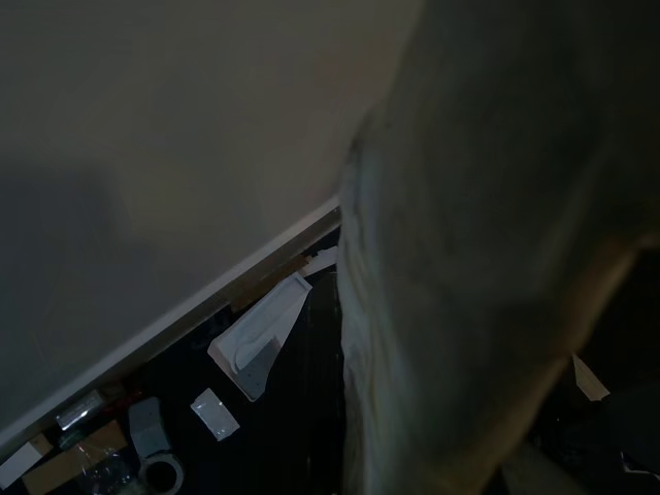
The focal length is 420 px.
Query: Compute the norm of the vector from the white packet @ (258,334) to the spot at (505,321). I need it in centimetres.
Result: 56.0 centimeters
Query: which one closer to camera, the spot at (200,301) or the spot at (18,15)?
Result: the spot at (18,15)
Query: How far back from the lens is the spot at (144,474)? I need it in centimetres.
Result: 55.2 centimeters
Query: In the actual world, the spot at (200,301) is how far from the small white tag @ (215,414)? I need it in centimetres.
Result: 16.9 centimeters
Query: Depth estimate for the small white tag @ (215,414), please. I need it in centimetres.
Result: 59.5 centimeters
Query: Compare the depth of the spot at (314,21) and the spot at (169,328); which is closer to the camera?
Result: the spot at (314,21)
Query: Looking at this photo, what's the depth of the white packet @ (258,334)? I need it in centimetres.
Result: 61.9 centimeters
